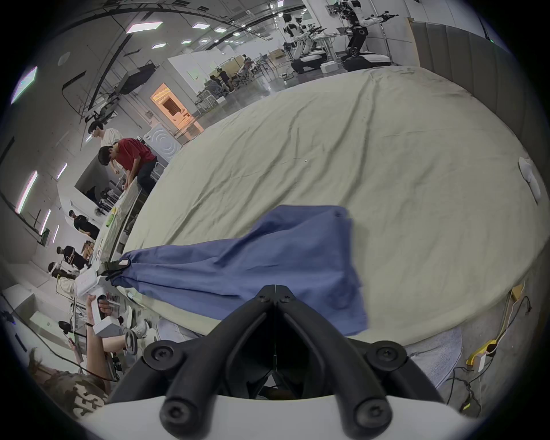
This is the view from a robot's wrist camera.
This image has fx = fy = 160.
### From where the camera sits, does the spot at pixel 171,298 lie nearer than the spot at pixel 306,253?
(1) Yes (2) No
2

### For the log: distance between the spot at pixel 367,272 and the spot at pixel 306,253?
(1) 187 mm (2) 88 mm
2

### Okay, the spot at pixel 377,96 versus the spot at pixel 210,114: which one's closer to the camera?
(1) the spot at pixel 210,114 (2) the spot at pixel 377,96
2

